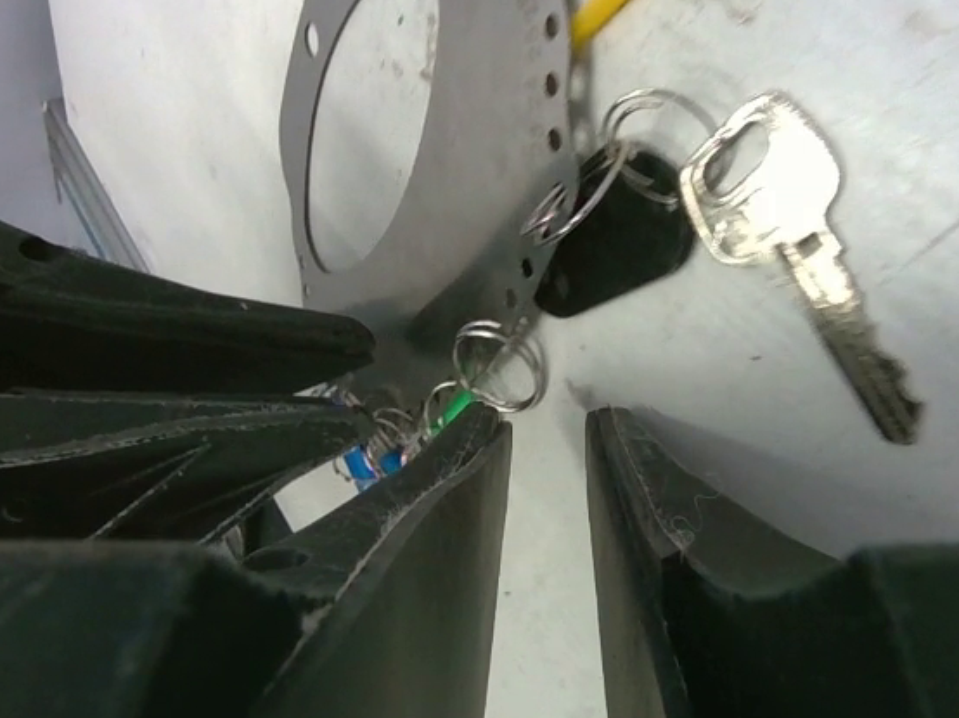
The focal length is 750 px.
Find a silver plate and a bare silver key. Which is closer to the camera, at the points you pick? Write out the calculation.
Silver plate: at (452, 267), depth ≈ 17.9 cm
Bare silver key: at (764, 220), depth ≈ 11.3 cm
Comparison: 11.3 < 17.9
Closer to the camera: bare silver key
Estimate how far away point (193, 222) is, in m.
0.347
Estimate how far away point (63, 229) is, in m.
0.630
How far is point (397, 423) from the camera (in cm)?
21.8
